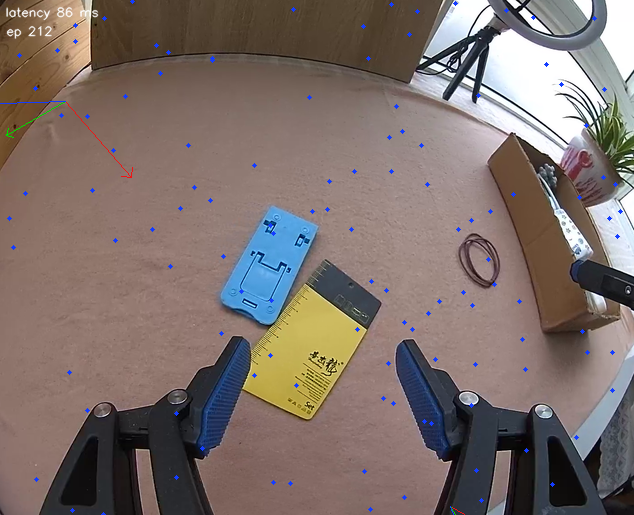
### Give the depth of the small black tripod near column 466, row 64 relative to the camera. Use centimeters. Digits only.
36.7

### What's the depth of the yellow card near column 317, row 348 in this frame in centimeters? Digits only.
15.7

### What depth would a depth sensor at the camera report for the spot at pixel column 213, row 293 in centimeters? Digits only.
15.8

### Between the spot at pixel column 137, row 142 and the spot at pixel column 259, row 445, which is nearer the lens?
spot at pixel column 259, row 445

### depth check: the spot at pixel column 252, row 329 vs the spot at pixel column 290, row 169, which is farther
spot at pixel column 290, row 169

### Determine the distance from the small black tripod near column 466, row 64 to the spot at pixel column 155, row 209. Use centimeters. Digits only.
54.6

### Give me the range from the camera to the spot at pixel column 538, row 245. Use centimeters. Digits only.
23.3

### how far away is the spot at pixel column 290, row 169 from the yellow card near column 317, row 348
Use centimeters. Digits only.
14.3

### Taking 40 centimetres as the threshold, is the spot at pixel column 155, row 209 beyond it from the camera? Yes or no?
No.

